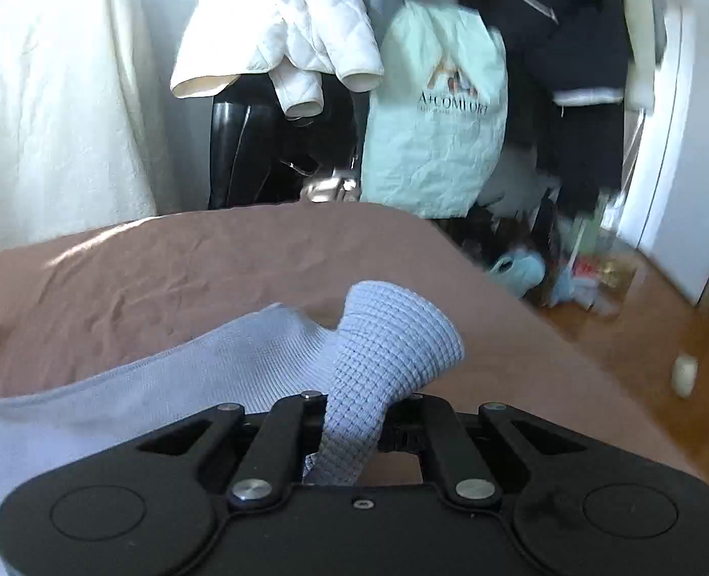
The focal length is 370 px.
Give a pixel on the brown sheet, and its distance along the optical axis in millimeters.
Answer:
(216, 267), 408 millimeters

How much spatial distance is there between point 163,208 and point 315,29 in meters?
0.513

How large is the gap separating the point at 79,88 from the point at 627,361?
1888 millimetres

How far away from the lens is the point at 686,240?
1.678m

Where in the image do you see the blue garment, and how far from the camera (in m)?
(394, 344), 0.106 m

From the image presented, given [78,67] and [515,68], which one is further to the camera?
[515,68]

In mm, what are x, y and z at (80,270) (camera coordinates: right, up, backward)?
(-343, 24, -387)

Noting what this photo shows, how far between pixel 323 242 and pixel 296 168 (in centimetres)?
49.5

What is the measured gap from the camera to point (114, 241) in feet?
1.483

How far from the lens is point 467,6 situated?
842 millimetres

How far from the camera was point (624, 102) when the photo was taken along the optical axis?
2.809ft

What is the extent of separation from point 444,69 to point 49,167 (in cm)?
91.3

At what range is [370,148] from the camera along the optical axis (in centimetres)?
86.3

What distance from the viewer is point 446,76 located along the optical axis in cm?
79.3

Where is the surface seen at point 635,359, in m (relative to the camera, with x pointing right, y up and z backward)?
(1.127, -0.283, -1.208)

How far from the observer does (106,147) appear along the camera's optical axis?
0.614 metres

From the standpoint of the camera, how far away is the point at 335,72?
669mm

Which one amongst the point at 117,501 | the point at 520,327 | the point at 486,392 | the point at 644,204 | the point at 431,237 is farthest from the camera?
the point at 644,204

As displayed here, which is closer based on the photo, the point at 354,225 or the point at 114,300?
the point at 114,300

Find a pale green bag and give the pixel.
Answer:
[439,110]

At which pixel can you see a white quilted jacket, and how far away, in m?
[287,29], 0.611 m

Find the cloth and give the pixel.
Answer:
[166, 369]
